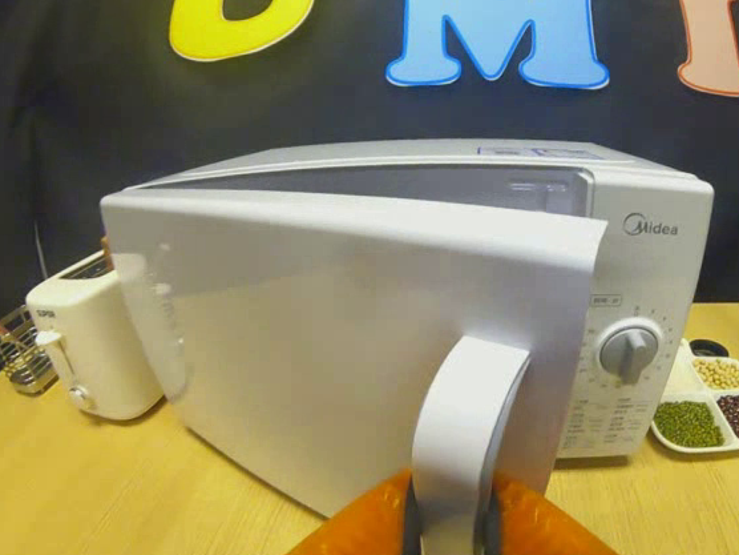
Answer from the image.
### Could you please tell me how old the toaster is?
Sorry, the photo can't show that.

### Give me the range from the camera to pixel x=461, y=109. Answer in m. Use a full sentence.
Relative to the camera, pixel x=461, y=109 sits at a depth of 0.589 meters.

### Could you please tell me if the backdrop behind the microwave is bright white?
No, it isn't.

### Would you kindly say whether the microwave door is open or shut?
It's slightly open.

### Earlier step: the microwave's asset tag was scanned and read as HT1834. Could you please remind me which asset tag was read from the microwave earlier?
The asset tag read earlier was HT1834.

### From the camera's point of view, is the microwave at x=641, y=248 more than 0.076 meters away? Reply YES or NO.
YES.

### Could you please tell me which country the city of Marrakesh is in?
Morocco.

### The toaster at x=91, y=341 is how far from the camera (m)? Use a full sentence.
The scene depth at the toaster at x=91, y=341 is 0.340 meters.

